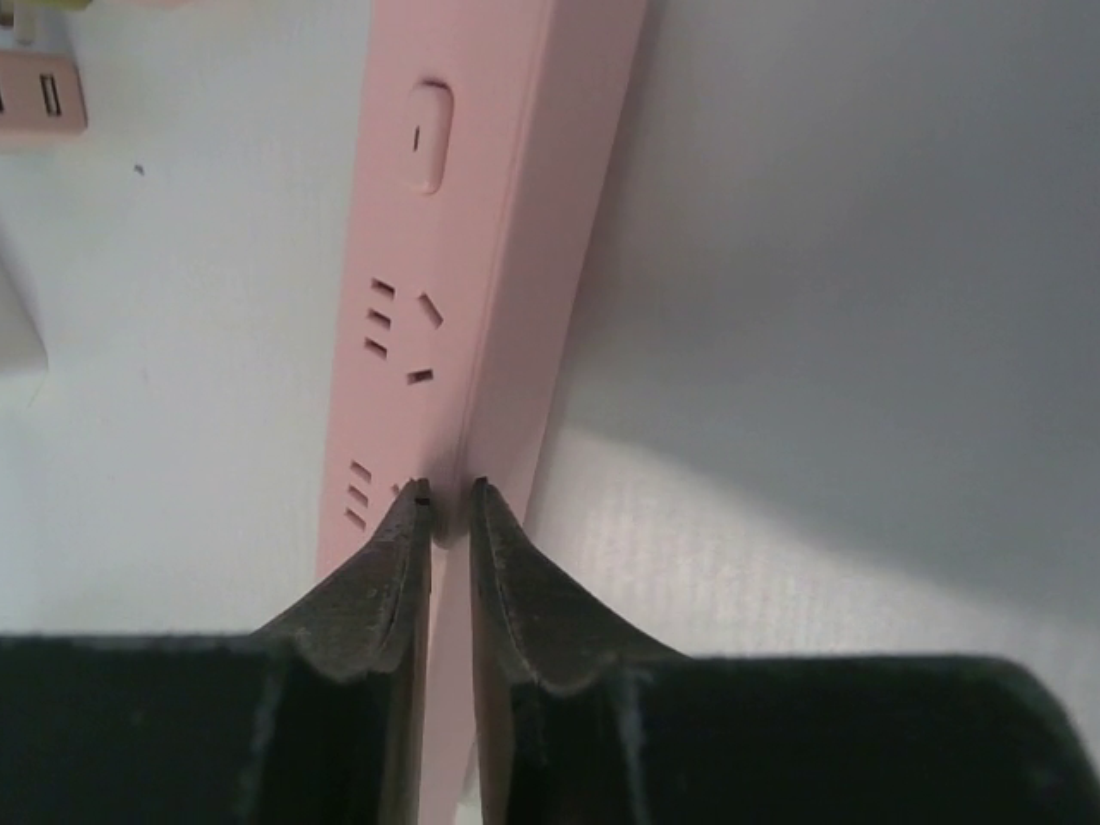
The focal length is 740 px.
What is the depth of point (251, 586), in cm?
25.9
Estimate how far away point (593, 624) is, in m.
0.081
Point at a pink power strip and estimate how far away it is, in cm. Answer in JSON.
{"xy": [497, 76], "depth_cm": 11.7}
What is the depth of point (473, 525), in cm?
12.3
